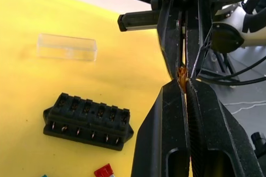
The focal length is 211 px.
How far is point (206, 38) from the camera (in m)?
0.118
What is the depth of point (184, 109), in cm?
7.0
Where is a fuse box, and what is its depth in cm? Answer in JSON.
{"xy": [88, 120], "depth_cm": 23.3}
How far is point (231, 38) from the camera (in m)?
0.333
